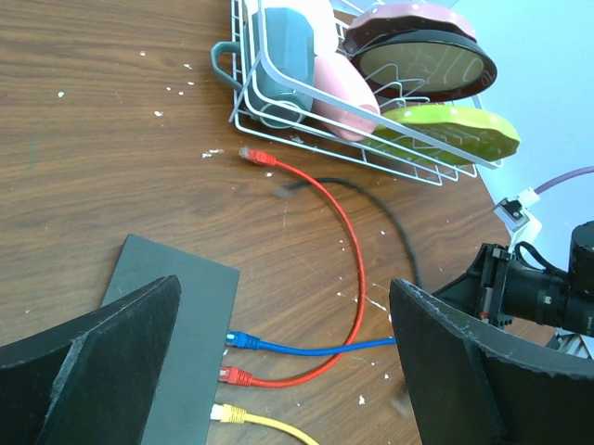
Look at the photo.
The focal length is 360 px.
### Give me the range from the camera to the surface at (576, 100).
Around 0.660 m.

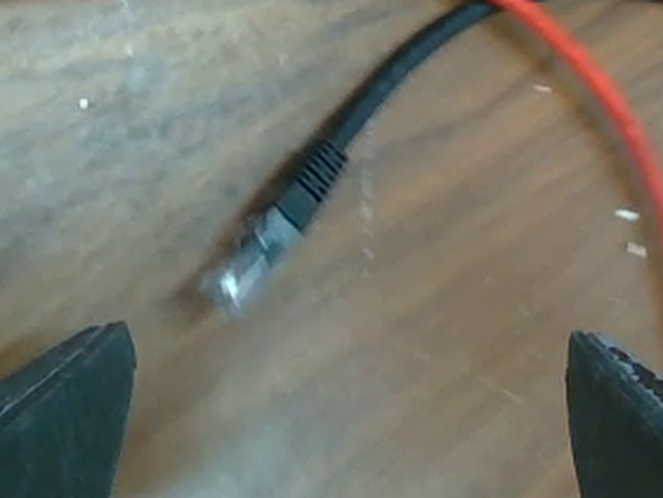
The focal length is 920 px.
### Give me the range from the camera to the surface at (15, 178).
Around 0.186 m.

